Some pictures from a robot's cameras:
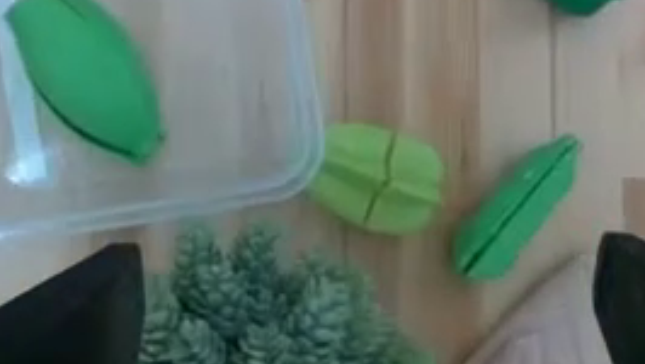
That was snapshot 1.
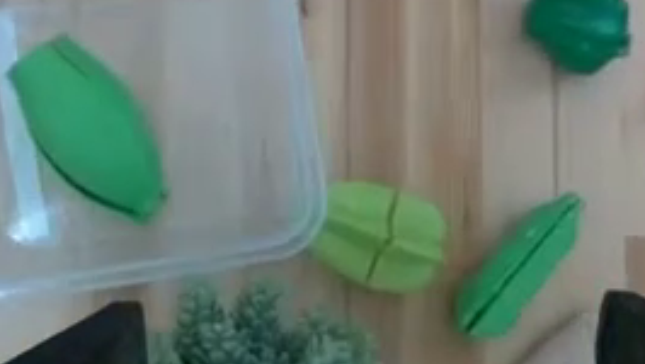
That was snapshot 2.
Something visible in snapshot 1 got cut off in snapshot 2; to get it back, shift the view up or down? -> down
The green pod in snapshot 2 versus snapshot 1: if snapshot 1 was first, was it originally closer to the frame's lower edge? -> no
